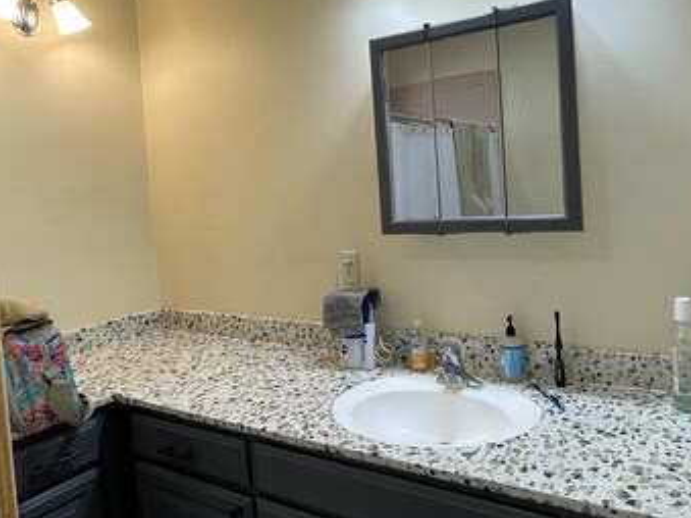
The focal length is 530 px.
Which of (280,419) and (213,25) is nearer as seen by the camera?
(280,419)

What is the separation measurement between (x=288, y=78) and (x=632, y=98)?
1.18m

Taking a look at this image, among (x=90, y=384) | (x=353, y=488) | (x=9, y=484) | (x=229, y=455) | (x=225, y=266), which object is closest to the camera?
(x=9, y=484)

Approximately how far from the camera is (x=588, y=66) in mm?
1296

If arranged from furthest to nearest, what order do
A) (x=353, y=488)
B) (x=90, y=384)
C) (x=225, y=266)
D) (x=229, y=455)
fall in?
(x=225, y=266), (x=90, y=384), (x=229, y=455), (x=353, y=488)

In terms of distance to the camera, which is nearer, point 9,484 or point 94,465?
point 9,484

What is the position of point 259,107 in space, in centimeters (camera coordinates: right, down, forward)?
(-31, -58, 201)

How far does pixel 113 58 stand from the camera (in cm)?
228

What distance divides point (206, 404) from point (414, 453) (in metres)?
0.67

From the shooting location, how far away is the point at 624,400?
4.21 feet

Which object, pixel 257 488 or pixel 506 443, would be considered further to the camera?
pixel 257 488

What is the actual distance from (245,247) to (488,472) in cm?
137

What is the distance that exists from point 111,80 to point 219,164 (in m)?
0.59

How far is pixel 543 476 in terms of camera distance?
102cm

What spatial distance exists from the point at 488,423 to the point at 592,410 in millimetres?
279

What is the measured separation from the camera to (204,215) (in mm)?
2277

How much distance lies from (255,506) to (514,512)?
72 centimetres

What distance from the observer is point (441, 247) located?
5.39 ft

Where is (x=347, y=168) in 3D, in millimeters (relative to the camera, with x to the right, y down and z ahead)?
(20, -319, 1808)

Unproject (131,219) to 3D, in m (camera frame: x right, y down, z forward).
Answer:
(-0.89, -0.19, 2.40)

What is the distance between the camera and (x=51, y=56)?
210 cm

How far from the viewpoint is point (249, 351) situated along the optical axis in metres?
2.06

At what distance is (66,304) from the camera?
86.2 inches
